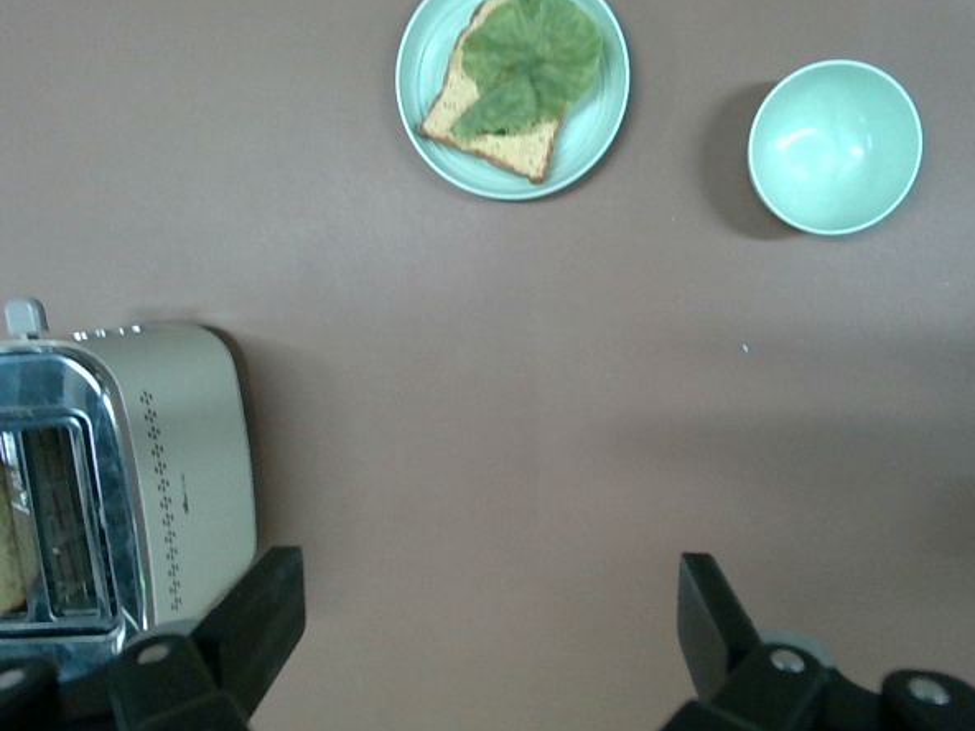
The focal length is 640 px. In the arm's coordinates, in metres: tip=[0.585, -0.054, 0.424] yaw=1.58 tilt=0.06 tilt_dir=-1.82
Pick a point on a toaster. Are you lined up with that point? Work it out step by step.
Toaster: at (129, 512)
Going straight down, the gripper lands at: (546, 379)
Offset right in the image ≈ -0.286 m
Offset up in the image ≈ -0.067 m
Image right, in the arm's axes = (cos(yaw), sin(yaw)) = (cos(1.58), sin(1.58)) = (-0.009, 1.000)
Image up, in the arm's axes = (-sin(yaw), cos(yaw)) = (-1.000, -0.009)
Move = offset right * image right + offset up * image up = -0.286 * (-0.009, 1.000) + (-0.067) * (-1.000, -0.009) = (0.070, -0.285) m
Goal = tip + move = (0.585, -0.054) + (0.070, -0.285) = (0.655, -0.339) m
Distance to move = sqrt(0.070^2 + (-0.285)^2) = 0.293 m
Lined up (within 0.02 m)? 0.293 >= 0.02, so no
